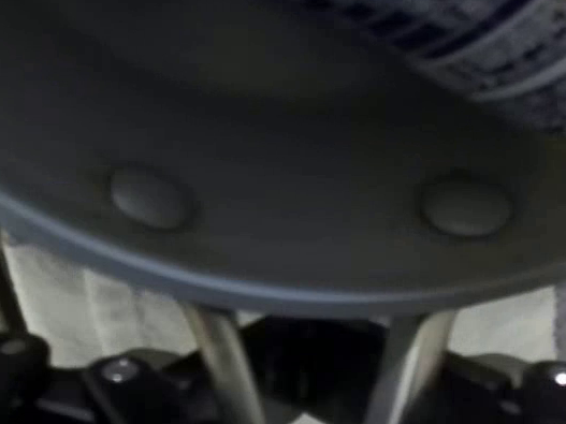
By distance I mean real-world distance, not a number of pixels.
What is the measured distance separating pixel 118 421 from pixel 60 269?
0.061 meters

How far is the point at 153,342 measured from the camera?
167 mm

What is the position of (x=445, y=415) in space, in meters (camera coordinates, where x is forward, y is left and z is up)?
(0.135, -0.026, -0.034)

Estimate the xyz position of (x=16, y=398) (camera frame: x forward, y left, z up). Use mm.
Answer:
(105, 37, -26)

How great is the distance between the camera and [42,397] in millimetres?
114

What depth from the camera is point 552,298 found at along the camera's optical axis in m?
0.197

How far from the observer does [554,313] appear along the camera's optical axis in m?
0.199

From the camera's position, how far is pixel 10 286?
0.194m

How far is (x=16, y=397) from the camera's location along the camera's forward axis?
4.15 inches

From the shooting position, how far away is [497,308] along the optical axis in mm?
193

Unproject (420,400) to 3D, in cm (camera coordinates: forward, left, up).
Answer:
(13.2, -2.2, -3.1)

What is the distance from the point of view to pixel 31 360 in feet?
0.378

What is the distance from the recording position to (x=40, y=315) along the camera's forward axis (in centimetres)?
16.2
